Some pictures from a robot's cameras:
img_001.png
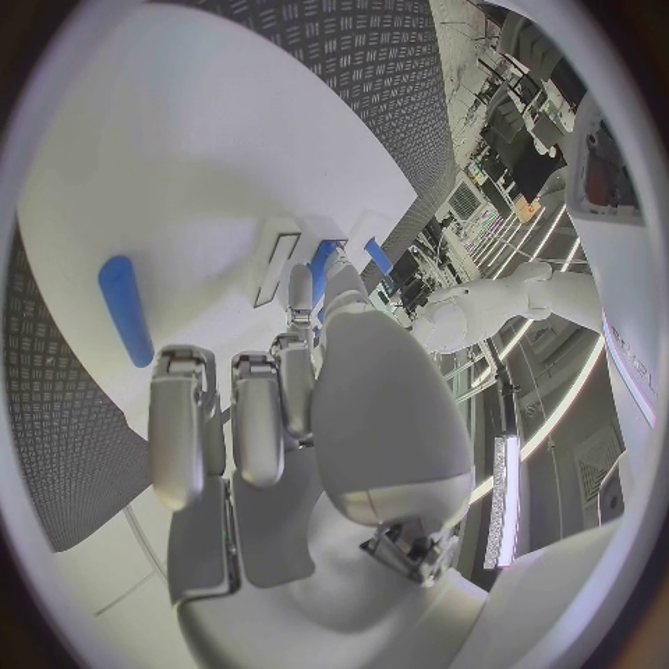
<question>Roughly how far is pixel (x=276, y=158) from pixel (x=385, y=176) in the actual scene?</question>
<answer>It's about 12.7 centimeters.</answer>
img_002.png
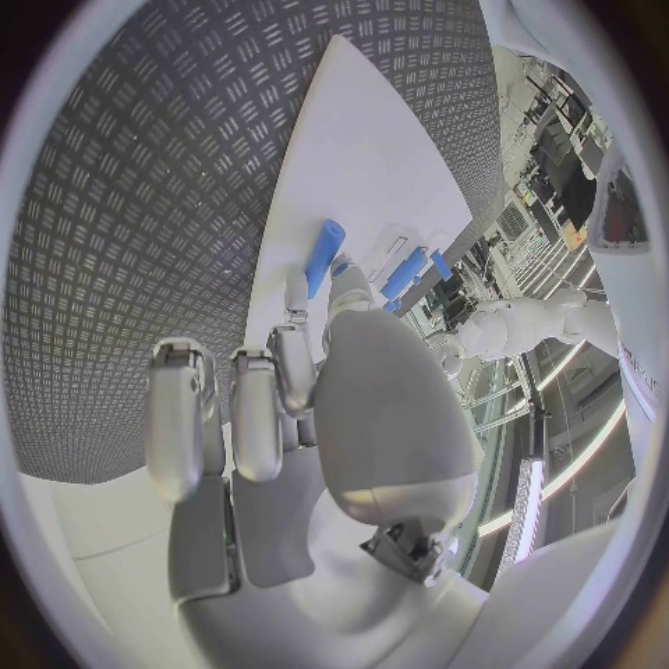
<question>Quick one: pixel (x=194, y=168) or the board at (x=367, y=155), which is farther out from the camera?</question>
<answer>The board at (x=367, y=155).</answer>
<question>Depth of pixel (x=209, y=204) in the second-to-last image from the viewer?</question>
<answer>Depth: 6.4 centimeters.</answer>
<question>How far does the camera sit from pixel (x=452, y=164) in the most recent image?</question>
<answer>Pixel (x=452, y=164) in the most recent image sits about 12.5 centimeters away.</answer>
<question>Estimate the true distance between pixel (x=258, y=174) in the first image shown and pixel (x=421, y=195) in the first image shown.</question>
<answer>Roughly 33.4 centimeters.</answer>
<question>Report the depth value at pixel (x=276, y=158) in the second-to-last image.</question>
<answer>7.2 centimeters.</answer>
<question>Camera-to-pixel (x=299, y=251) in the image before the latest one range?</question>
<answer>That's 12.4 centimeters.</answer>
